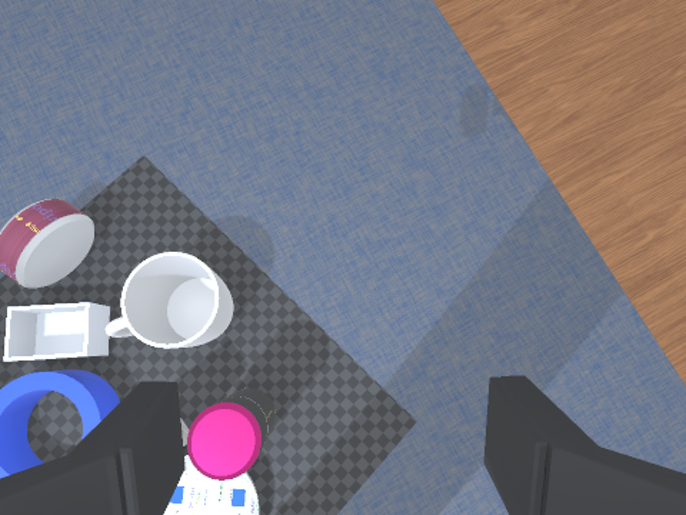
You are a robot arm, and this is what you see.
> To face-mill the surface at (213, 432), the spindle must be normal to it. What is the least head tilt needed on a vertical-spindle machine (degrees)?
0 deg
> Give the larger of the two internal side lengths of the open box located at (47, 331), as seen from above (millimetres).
67 mm
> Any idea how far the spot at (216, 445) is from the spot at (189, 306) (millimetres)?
181 mm
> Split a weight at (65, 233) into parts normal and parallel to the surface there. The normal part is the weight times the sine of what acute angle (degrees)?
0 deg
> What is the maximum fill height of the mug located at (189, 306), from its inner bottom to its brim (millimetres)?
96 mm
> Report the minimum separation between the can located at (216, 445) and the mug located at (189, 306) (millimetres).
53 mm
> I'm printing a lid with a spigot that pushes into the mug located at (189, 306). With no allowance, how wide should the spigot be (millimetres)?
74 mm
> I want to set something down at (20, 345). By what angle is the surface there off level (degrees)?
90 deg
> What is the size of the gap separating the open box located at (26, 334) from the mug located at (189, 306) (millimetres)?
26 mm
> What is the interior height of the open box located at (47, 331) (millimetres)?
41 mm
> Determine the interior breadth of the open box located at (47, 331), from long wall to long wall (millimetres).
43 mm
